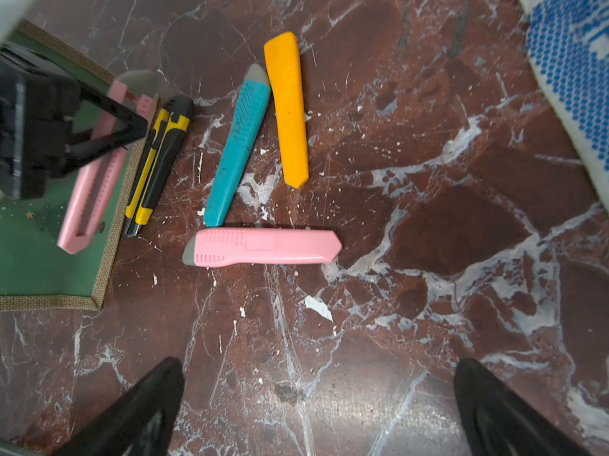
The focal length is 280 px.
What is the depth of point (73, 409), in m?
0.314
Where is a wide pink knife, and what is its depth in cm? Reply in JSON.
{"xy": [264, 246], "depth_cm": 23.9}
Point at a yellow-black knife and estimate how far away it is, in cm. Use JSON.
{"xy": [158, 157], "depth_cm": 30.2}
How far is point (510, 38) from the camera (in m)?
0.203
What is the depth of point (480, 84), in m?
0.205
